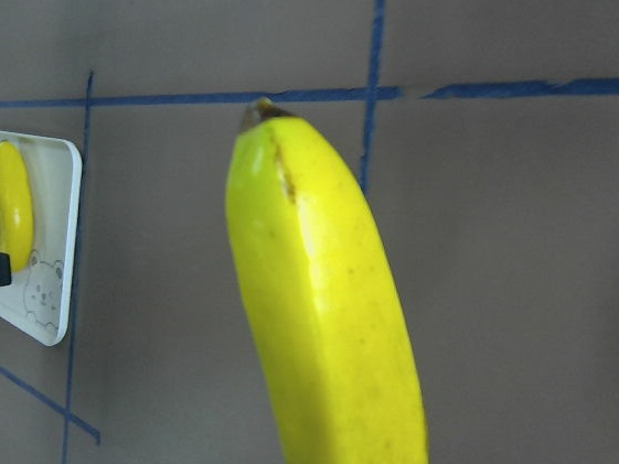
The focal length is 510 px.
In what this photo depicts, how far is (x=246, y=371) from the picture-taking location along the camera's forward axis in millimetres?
471

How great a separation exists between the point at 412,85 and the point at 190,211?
0.258 m

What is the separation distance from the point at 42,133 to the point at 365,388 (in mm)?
707

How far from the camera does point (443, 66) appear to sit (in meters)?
0.356

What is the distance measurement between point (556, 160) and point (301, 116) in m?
0.204

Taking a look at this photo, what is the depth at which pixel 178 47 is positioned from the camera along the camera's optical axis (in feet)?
1.716

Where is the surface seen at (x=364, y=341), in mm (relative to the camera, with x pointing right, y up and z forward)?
(14, -28, 130)

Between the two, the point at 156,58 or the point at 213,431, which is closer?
the point at 213,431

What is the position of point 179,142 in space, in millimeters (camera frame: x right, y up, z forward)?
(-134, 92, 525)

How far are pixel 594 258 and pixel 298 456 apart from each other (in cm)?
24.4

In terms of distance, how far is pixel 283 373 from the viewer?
0.434 ft

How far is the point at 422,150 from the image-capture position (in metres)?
0.365

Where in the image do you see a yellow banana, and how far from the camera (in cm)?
[322,313], 12.7 cm

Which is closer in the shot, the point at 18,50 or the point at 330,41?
the point at 330,41

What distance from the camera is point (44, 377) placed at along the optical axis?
0.694 m

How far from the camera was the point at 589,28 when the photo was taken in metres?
0.301

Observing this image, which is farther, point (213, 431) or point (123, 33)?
point (123, 33)

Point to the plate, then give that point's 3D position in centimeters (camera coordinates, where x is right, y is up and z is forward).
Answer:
(51, 280), at (-34.4, -6.5, 68.2)

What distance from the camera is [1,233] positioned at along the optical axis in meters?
0.718
